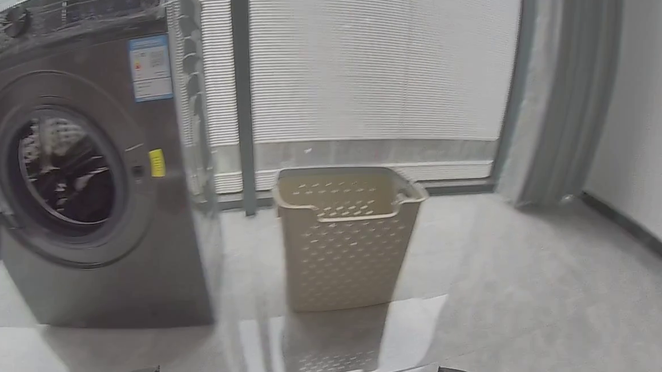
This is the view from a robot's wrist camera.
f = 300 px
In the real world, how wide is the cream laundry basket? ~12.5 inches
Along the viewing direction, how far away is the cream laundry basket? ~26.5 inches
